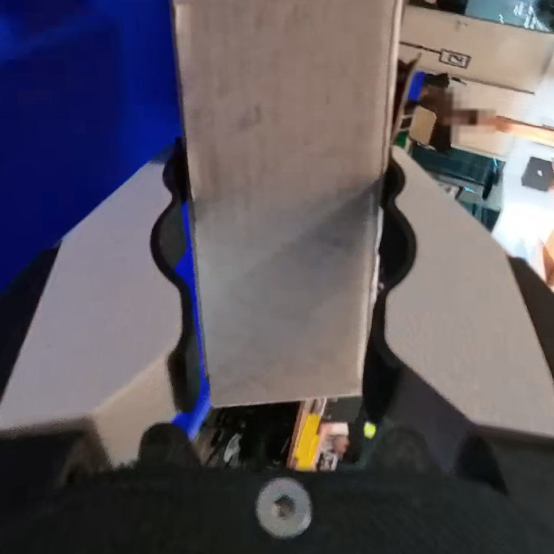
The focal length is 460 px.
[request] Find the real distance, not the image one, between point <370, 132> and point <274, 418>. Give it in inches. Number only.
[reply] 156.5
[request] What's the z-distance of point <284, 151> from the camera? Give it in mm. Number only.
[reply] 111
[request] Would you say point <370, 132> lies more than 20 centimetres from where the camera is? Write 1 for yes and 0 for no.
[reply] 0
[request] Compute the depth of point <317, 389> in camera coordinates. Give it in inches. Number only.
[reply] 6.1
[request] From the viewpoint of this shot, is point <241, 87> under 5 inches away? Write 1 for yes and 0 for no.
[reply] 1
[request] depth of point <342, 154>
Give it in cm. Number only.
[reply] 11.2
